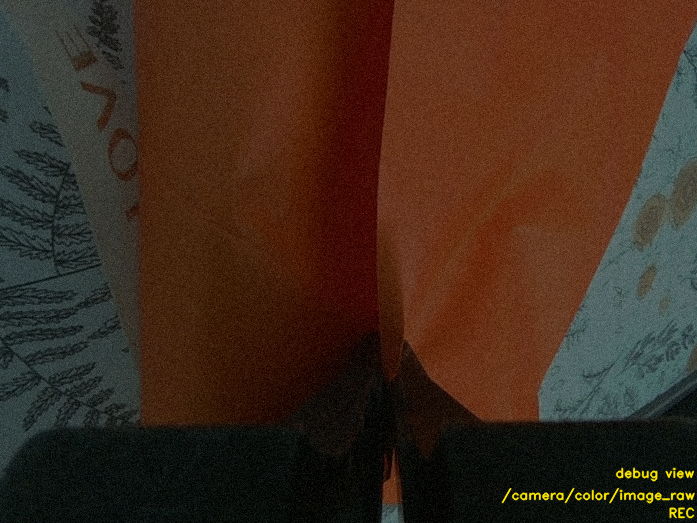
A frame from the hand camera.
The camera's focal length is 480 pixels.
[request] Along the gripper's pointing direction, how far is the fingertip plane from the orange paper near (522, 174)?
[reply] Around 54 millimetres
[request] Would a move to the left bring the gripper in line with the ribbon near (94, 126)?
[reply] Yes
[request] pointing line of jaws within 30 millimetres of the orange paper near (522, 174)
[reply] No
